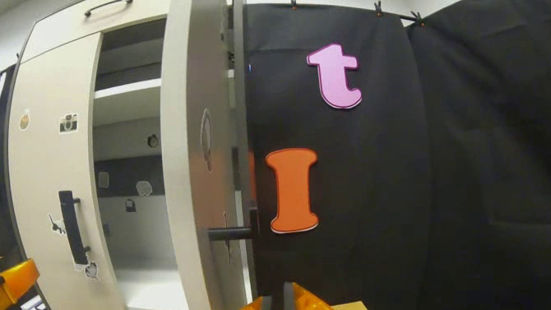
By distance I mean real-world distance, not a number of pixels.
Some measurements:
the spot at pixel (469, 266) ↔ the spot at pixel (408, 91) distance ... 0.393 m
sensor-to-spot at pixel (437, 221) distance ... 0.427 m
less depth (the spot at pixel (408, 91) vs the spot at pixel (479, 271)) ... The spot at pixel (479, 271)
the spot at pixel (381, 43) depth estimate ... 0.454 m
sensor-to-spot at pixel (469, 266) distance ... 0.342 m
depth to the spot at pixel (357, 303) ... 0.396 m
